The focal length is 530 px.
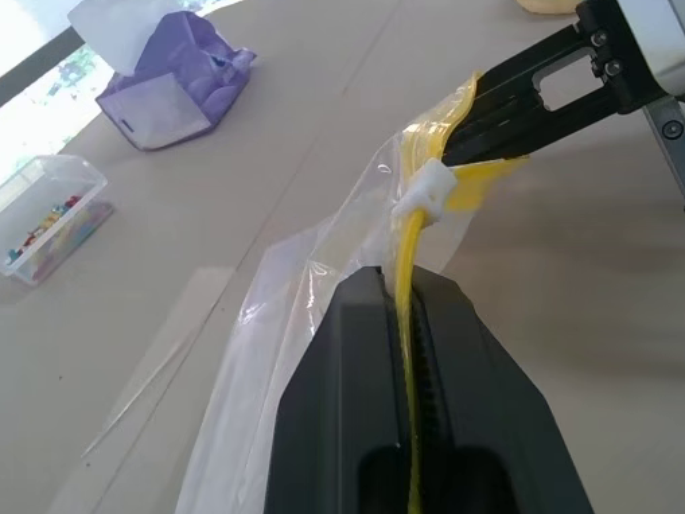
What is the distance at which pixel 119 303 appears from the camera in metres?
0.324

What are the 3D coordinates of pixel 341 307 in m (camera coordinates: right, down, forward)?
(0.000, 0.007, 0.077)

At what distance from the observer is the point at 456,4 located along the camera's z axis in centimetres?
41.0

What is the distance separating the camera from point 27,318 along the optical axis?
1.198ft

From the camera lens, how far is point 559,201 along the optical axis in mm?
221

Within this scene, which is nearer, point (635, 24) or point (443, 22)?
point (635, 24)

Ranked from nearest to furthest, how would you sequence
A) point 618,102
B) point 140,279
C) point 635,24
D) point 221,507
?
point 635,24 → point 618,102 → point 221,507 → point 140,279

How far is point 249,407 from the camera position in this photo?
21.9 cm

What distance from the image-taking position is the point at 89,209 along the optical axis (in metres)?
0.411

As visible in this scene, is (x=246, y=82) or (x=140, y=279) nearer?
(x=140, y=279)

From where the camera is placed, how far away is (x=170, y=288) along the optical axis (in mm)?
310

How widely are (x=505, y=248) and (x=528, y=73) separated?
73 mm

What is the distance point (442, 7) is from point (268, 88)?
16.0 centimetres

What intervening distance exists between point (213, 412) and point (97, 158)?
1.295ft

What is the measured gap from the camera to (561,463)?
61mm

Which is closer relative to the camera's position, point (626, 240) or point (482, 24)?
point (626, 240)

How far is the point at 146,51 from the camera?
432 mm

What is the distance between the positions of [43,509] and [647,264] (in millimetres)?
263

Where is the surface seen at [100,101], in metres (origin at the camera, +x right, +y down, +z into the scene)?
(-0.208, -0.134, 0.450)

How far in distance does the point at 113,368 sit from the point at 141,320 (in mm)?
30

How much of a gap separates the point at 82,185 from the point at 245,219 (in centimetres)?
19.3

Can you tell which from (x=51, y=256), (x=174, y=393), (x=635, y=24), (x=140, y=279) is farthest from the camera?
(x=51, y=256)

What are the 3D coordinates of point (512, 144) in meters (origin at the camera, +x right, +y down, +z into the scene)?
(0.058, -0.038, 0.181)
